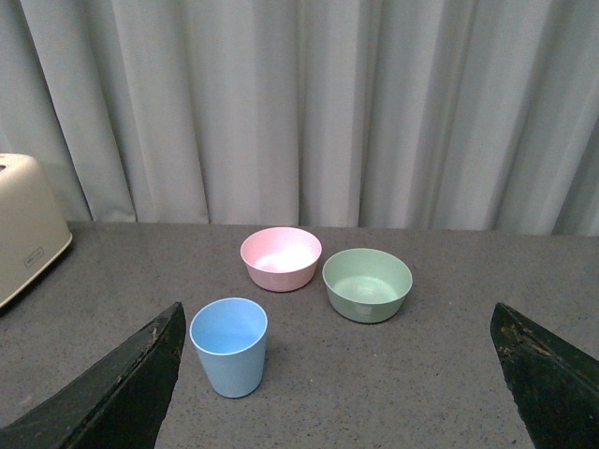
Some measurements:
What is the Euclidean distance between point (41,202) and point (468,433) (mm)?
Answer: The distance is about 635 millimetres.
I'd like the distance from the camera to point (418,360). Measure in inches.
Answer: 17.0 inches or so.
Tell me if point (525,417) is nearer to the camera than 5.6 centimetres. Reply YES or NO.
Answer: NO
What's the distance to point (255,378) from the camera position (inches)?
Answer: 15.1 inches.
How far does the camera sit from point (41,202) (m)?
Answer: Maybe 0.558 metres.
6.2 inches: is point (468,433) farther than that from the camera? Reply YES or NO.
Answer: YES
